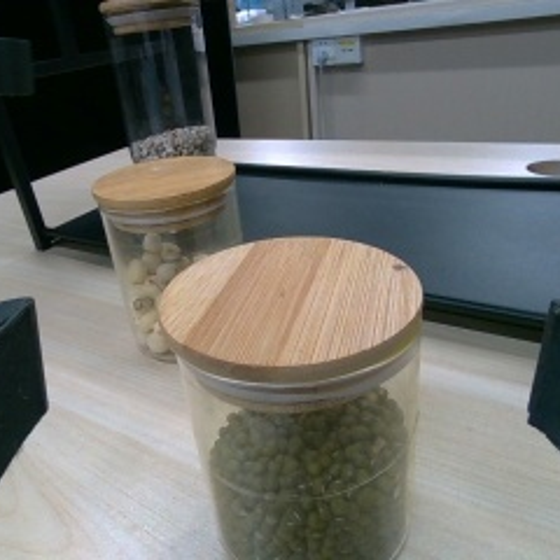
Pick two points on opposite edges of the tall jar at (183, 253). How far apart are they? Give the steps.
Physical size ≈ 6.8 cm
Edges: (118, 272), (241, 237)
Apparent size = sqrt((241 - 118)^2 + (272 - 237)^2) = 128 px
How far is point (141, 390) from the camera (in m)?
0.250
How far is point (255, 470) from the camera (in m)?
0.142
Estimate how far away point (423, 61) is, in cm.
173.9
